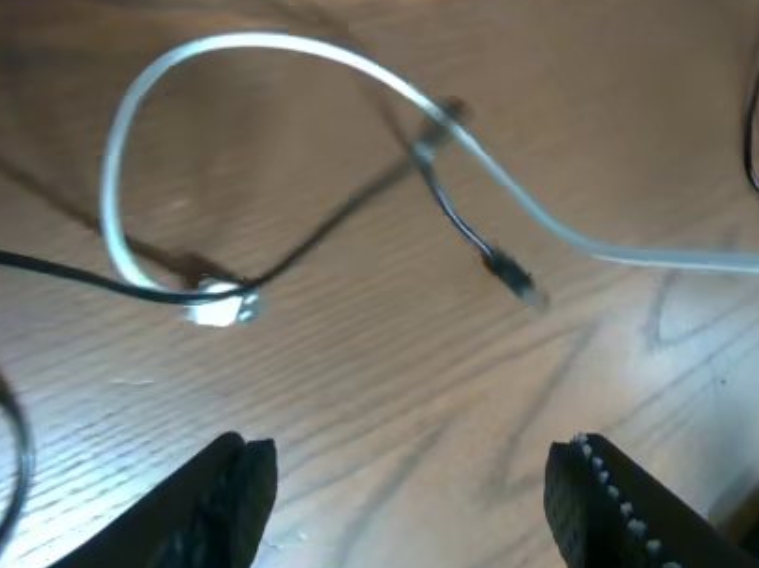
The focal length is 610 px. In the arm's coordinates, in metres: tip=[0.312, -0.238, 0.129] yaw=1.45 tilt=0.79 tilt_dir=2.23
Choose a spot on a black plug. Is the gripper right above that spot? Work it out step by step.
Black plug: pixel (503, 265)
Where the gripper would land: (172, 373)
Error right in the image: about 0.151 m
Error up in the image: about 0.043 m
Image right, in the arm's axes = (cos(yaw), sin(yaw)) = (cos(1.45), sin(1.45)) = (0.121, 0.993)
Image up, in the arm's axes = (-sin(yaw), cos(yaw)) = (-0.993, 0.121)
Move = error right * image right + error up * image up = 0.151 * (0.121, 0.993) + 0.043 * (-0.993, 0.121) = (-0.024, 0.155) m
Target = tip + move = (0.312, -0.238) + (-0.024, 0.155) = (0.288, -0.083) m
Distance to move = sqrt((-0.024)^2 + 0.155^2) = 0.157 m
Lined up (within 0.02 m)? 0.157 >= 0.02, so no
